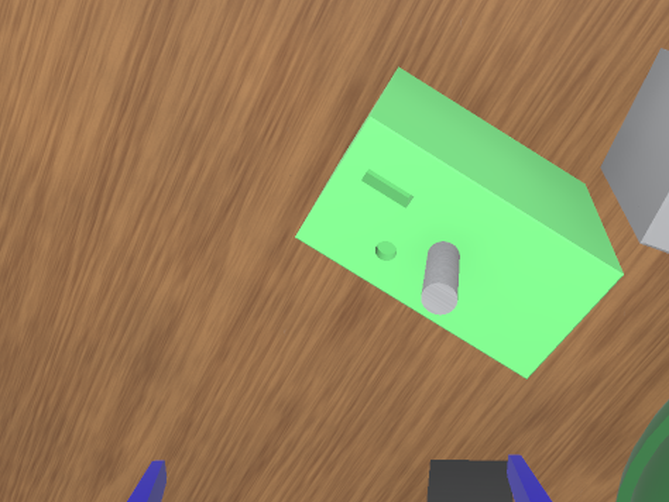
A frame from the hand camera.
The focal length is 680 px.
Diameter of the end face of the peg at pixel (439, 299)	0.9 cm
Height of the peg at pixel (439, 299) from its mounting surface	2.5 cm
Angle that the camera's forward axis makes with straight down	28°
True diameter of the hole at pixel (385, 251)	0.6 cm
